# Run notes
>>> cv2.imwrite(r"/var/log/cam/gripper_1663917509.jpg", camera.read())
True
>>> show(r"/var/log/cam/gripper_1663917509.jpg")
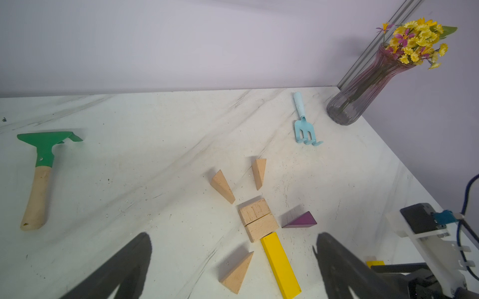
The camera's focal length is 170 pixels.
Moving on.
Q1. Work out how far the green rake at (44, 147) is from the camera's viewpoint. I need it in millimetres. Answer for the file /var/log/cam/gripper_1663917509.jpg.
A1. It's about 277 millimetres away.

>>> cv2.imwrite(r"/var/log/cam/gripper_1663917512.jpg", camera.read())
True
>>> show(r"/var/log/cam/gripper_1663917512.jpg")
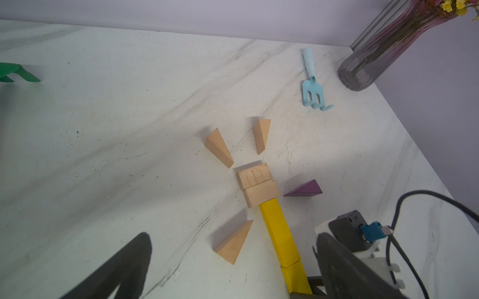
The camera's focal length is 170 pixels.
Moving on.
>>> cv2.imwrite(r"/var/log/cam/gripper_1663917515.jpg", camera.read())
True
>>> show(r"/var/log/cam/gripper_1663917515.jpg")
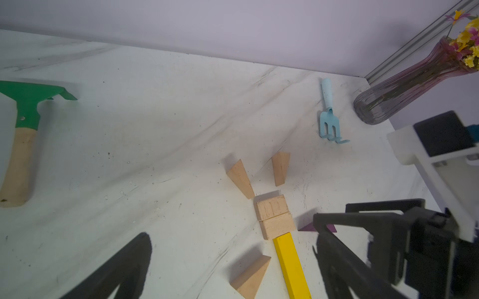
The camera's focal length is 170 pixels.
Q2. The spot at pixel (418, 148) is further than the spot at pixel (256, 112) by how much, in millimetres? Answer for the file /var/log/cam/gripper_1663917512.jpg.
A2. Roughly 135 millimetres.

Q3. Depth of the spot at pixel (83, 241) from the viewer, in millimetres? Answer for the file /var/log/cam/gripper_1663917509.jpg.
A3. It's roughly 255 millimetres from the lens.

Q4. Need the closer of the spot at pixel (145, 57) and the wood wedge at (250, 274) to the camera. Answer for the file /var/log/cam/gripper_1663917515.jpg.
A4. Pretty sure it's the wood wedge at (250, 274).

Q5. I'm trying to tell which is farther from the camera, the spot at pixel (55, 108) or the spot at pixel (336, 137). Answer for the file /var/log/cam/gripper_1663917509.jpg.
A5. My answer is the spot at pixel (336, 137).

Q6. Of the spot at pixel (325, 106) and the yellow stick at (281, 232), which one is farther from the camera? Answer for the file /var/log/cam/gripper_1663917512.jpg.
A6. The farther one is the spot at pixel (325, 106).

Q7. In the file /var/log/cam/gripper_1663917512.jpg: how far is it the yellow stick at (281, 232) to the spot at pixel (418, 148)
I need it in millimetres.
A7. Estimated: 543 millimetres.

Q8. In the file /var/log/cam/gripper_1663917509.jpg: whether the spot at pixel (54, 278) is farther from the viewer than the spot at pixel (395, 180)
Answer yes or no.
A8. No.

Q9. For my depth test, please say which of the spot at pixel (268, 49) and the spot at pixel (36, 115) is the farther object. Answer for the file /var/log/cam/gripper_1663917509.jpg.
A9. The spot at pixel (268, 49) lies farther out.

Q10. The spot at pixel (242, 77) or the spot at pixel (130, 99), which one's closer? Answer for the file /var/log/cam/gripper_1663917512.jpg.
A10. The spot at pixel (130, 99) is in front.

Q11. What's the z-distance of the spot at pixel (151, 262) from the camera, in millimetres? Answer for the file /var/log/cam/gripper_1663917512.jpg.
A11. Somewhere near 215 millimetres.

